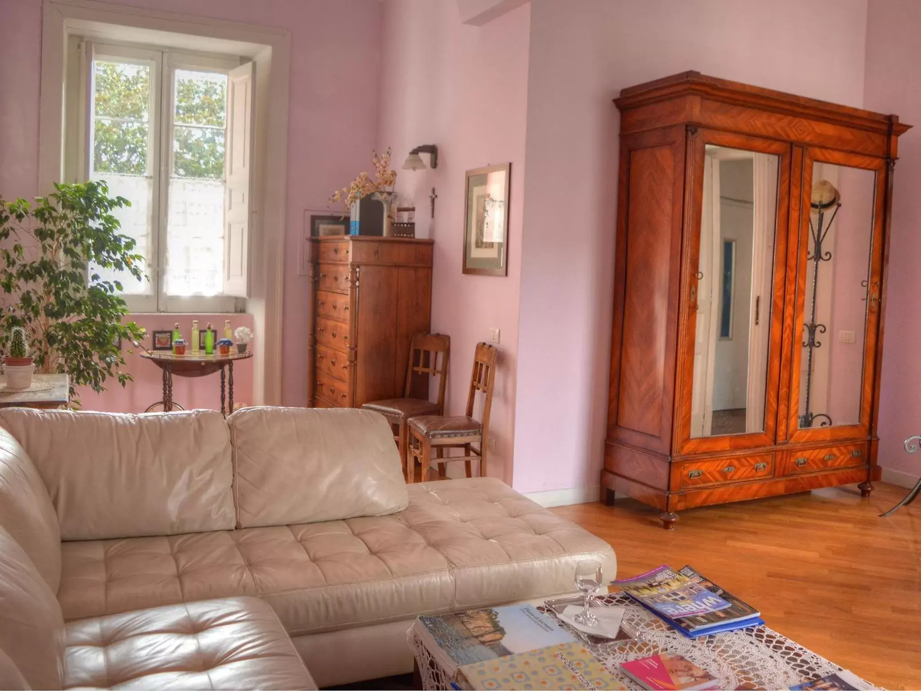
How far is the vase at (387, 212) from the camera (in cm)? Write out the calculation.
Edge pixels: (385, 191), (385, 236)
True size ≈ 32.5 cm
Size in the image = 236 − 191 = 45 px
Focal length ≈ 820 px
Distance from the camera = focal length × true size ÷ size in the image = 820 × 32.5 ÷ 45 = 592.2 cm
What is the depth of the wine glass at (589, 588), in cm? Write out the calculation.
Edge pixels: (589, 559), (587, 626)
True size ≈ 18.8 cm
Size in the image = √((589 − 587)² + (626 − 559)²) = 67 px
Distance from the camera = focal length × true size ÷ size in the image = 820 × 18.8 ÷ 67 = 230.1 cm
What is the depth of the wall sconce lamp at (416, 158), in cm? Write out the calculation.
Edge pixels: (402, 165), (437, 165)
True size ≈ 24.6 cm
Size in the image = 437 − 402 = 35 px
Distance from the camera = focal length × true size ÷ size in the image = 820 × 24.6 ÷ 35 = 576.3 cm
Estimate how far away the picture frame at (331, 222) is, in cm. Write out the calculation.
Edge pixels: (310, 225), (349, 225)
True size ≈ 32.6 cm
Size in the image = 349 − 310 = 39 px
Distance from the camera = focal length × true size ÷ size in the image = 820 × 32.6 ÷ 39 = 685.4 cm
